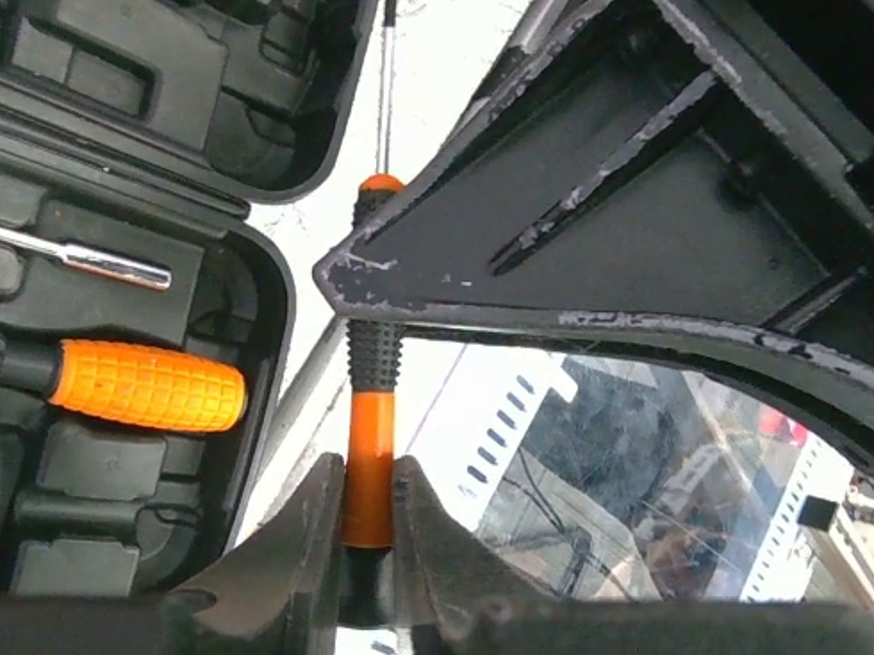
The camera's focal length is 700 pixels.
[request] Is the stubby orange handle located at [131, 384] inside a full-height crop that spans from the image's right edge to the gripper?
(1) yes (2) no
[reply] 2
[request] Moving the silver bar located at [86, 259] the least distance sideways to touch a side border, which border, left or right, would it touch?
(1) left (2) right
[reply] 1
[request] To set a cup down right next to the silver bar, which side of the image should it go on, right or left?
(1) right (2) left
[reply] 2
